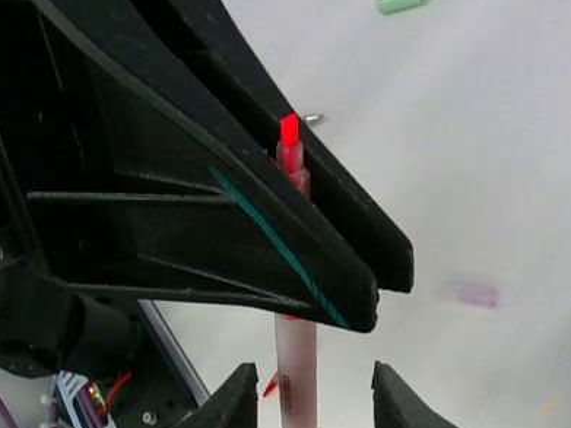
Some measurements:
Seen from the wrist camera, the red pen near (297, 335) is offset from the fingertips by 4 millimeters left.
